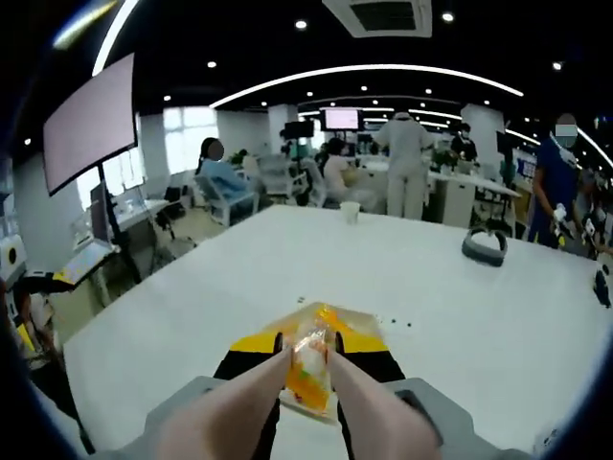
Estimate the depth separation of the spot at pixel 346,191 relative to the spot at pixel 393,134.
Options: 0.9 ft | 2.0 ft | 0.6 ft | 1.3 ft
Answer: 1.3 ft
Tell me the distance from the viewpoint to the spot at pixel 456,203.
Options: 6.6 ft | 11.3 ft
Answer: 6.6 ft
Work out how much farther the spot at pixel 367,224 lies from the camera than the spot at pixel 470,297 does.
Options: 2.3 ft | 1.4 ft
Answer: 1.4 ft
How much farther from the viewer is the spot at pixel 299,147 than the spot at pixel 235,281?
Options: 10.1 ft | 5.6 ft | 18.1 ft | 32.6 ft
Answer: 10.1 ft
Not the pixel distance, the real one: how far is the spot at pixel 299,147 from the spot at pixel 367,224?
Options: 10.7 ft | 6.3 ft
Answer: 10.7 ft
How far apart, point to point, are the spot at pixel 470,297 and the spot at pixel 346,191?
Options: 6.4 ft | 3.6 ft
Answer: 6.4 ft
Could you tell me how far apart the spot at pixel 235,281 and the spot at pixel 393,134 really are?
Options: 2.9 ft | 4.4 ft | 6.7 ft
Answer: 6.7 ft
